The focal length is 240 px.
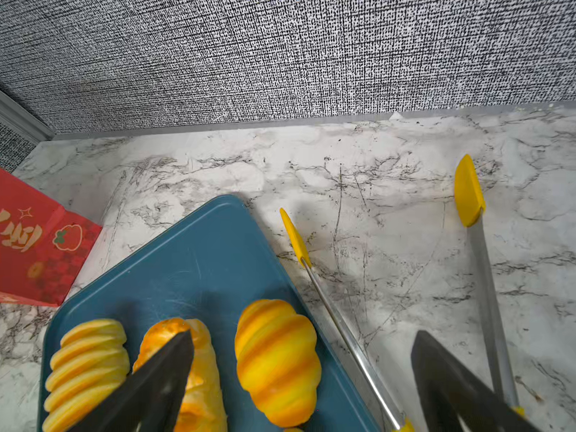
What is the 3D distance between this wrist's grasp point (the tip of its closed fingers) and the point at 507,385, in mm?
164

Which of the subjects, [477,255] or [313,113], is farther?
[313,113]

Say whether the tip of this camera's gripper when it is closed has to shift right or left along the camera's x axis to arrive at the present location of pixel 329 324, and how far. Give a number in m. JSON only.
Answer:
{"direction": "right", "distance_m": 0.033}

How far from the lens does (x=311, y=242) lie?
0.271m

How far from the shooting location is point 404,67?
27.5cm

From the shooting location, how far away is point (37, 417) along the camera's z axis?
25.9cm

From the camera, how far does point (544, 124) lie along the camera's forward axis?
25.3 centimetres

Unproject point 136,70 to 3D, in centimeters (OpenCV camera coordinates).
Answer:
(-23.9, -21.6, 39.3)

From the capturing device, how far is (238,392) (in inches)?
8.68

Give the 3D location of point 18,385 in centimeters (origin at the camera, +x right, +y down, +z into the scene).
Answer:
(-30.0, 17.7, 29.4)

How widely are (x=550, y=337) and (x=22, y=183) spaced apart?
1.769ft

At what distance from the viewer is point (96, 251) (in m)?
0.365

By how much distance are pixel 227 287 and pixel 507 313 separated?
0.851 ft

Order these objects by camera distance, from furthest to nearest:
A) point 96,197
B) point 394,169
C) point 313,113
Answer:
point 96,197 > point 313,113 > point 394,169

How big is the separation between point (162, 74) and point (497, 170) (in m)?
0.469

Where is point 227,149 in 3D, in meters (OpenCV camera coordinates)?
(-0.096, -0.100, 0.393)

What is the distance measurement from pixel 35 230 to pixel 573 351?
1.774 ft

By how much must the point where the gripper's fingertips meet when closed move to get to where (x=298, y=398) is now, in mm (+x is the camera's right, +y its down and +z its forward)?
(2, 74, 81)

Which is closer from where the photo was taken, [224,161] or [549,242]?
[549,242]

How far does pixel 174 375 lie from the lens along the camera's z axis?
87mm

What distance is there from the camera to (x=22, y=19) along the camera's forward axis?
39.0 centimetres

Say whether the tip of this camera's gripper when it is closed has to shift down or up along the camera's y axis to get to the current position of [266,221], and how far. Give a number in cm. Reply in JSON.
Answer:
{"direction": "up", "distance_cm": 4.2}

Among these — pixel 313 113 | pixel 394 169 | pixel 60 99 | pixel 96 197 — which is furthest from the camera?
pixel 60 99

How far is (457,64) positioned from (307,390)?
338 mm

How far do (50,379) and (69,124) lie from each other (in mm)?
536

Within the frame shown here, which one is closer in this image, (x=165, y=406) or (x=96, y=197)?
(x=165, y=406)

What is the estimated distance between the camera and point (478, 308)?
0.197 m
